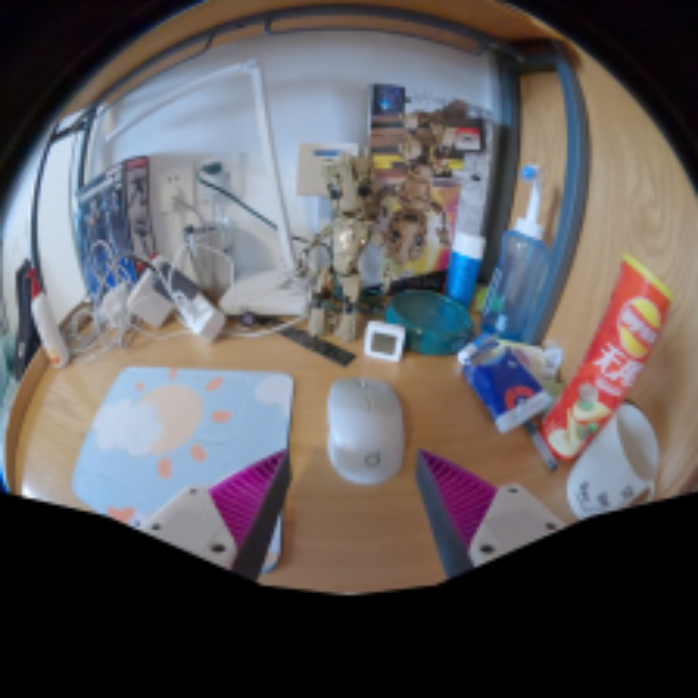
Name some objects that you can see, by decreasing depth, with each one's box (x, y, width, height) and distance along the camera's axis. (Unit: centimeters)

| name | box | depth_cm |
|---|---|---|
| teal plastic bowl | [383, 290, 91, 65] | 34.2 |
| white power strip | [153, 256, 74, 87] | 32.4 |
| small white digital clock | [365, 321, 40, 40] | 31.2 |
| blue transparent bottle | [480, 165, 68, 178] | 31.0 |
| model kit box | [368, 84, 124, 209] | 29.5 |
| gold robot figure | [299, 153, 78, 190] | 28.5 |
| blue snack package | [464, 349, 88, 84] | 25.4 |
| blue mouse pad | [72, 368, 221, 156] | 21.2 |
| white computer mouse | [327, 377, 78, 106] | 20.4 |

